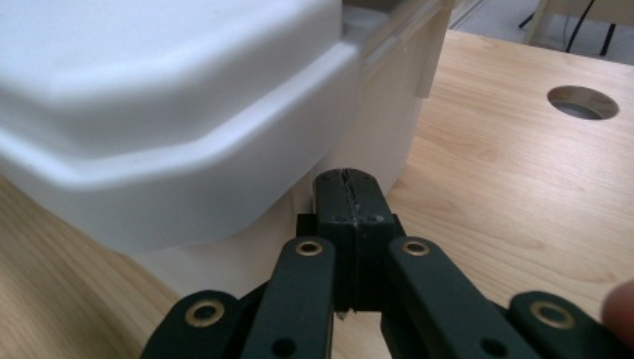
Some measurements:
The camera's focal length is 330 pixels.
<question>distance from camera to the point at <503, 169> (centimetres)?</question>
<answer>21.9 centimetres.</answer>
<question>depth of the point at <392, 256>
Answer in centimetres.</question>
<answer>7.1 centimetres.</answer>
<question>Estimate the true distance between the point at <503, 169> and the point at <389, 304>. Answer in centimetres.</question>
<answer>18.3 centimetres.</answer>
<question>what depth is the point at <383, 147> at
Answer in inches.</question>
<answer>6.8 inches.</answer>
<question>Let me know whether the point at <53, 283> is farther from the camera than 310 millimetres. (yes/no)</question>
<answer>No.</answer>
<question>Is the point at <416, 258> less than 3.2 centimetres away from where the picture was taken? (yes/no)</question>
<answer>No.</answer>
